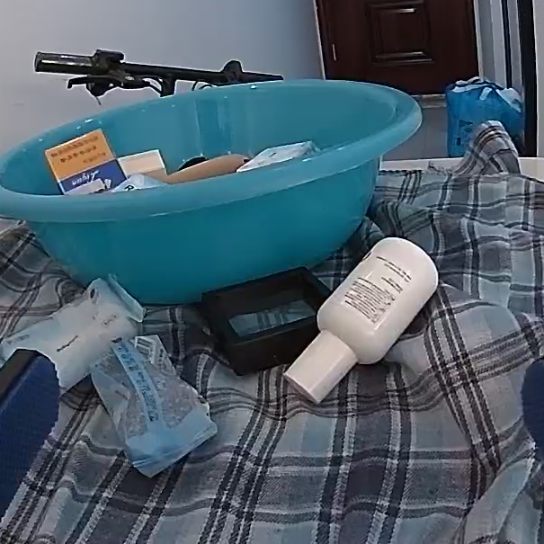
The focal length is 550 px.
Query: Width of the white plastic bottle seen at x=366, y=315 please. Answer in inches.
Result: From the image, the width of the white plastic bottle seen at x=366, y=315 is estimated at 1.4 in.
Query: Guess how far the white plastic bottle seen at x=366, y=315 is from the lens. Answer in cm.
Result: The z-distance from the camera to the white plastic bottle seen at x=366, y=315 is 24.9 cm.
